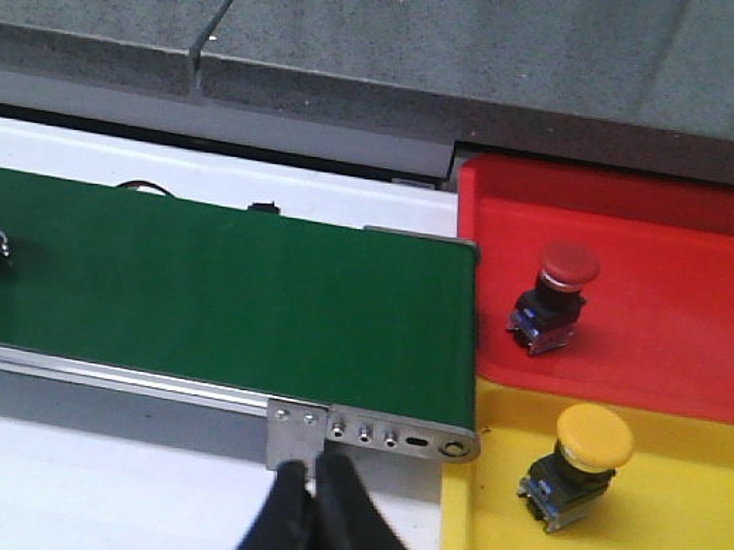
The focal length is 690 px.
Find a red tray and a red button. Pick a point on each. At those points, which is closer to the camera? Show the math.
Red tray: pixel (669, 340), depth ~ 50.6 cm
Red button: pixel (569, 262), depth ~ 44.3 cm
Comparison: 44.3 < 50.6
Closer: red button
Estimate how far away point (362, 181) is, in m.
0.619
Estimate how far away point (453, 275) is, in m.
0.442
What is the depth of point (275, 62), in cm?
56.0
